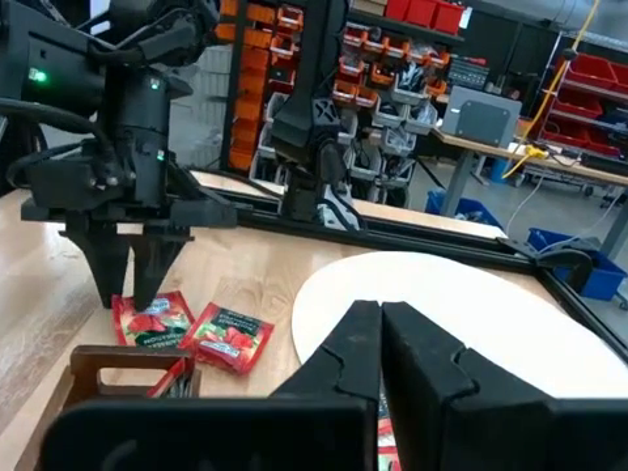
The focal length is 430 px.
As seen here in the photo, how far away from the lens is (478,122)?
6.931 ft

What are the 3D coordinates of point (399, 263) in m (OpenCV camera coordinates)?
(0.114, 0.038, 0.556)

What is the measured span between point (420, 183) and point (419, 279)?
3100mm

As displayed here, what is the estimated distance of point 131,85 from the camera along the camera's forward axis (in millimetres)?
344

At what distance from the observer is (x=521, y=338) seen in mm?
453

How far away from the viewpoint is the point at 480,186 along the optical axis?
12.571 ft

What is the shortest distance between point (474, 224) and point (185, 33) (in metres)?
0.59

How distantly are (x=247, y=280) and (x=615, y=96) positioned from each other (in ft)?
16.77

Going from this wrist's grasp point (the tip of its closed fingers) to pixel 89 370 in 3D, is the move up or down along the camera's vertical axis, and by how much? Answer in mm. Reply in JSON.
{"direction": "down", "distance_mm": 60}

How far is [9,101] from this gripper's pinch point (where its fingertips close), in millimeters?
295

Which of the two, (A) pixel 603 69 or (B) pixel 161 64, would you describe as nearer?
(B) pixel 161 64

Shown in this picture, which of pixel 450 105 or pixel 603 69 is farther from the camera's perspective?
pixel 603 69

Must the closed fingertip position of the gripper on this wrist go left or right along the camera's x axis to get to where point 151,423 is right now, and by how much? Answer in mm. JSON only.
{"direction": "left", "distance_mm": 30}

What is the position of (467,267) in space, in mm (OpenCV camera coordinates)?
(217, 45, 583)

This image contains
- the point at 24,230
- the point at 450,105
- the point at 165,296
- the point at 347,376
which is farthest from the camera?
the point at 450,105

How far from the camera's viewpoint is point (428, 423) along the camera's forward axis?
6.6 centimetres

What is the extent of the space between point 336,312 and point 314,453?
1.330ft

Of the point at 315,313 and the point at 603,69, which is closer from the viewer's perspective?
the point at 315,313

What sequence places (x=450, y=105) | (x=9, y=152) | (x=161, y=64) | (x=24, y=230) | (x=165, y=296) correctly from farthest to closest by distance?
(x=450, y=105) → (x=9, y=152) → (x=24, y=230) → (x=165, y=296) → (x=161, y=64)

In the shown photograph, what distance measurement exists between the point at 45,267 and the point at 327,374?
43.5cm

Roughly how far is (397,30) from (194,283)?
6.148 feet

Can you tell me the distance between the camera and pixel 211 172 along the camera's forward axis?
73.2 cm

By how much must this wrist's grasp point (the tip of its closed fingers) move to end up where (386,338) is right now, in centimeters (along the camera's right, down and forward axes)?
(-0.2, 0.2, -2.4)

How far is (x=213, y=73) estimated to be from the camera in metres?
2.48

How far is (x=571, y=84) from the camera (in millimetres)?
4161

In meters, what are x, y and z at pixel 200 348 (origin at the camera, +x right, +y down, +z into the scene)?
(-0.091, 0.092, 0.345)

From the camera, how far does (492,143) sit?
6.992ft
